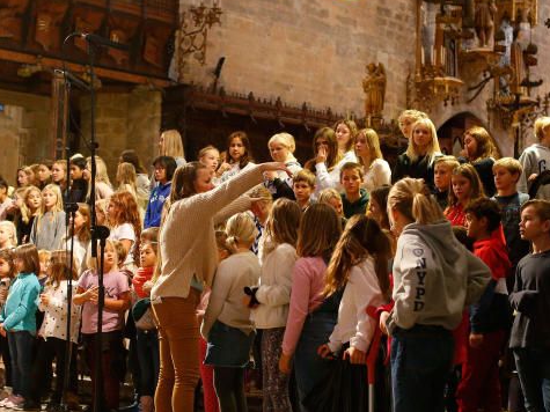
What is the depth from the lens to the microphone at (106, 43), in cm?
476.0
